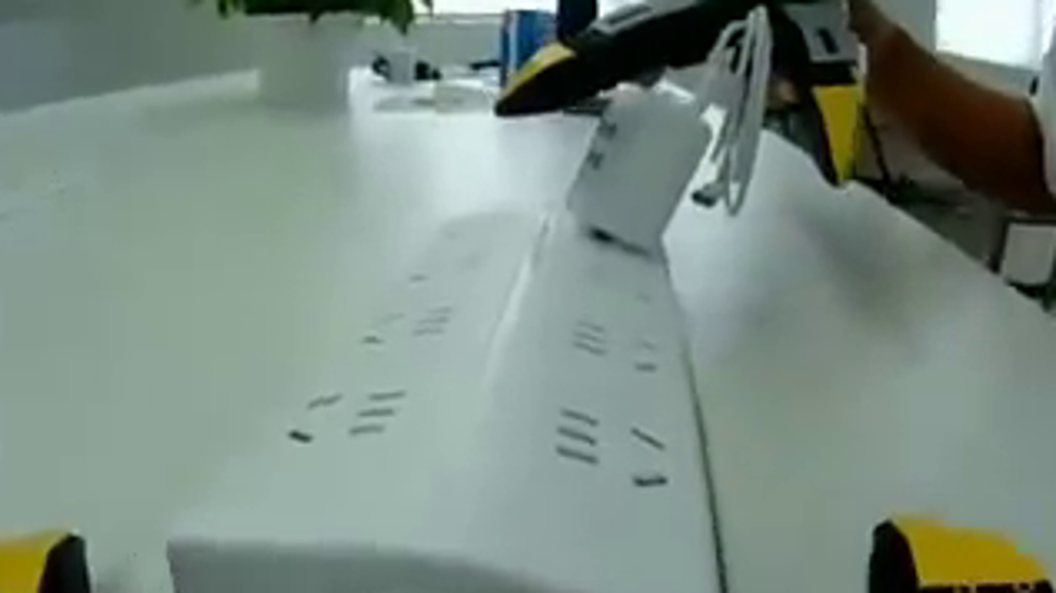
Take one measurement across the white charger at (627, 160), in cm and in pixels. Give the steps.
Physical size ≈ 4.1 cm
Opposite edges: (591, 145), (689, 186)
Apparent size = sqrt((689 - 591)^2 + (186 - 145)^2) = 106 px
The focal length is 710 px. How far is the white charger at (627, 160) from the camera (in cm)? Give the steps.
Distance = focal length * physical size / apparent size = 710 * 4.1 / 106 = 27.5 cm
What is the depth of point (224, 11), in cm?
100.1
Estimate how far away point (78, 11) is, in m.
2.541
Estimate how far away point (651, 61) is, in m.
0.331
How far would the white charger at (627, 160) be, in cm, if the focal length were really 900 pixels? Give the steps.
Distance = focal length * physical size / apparent size = 900 * 4.1 / 106 = 34.8 cm
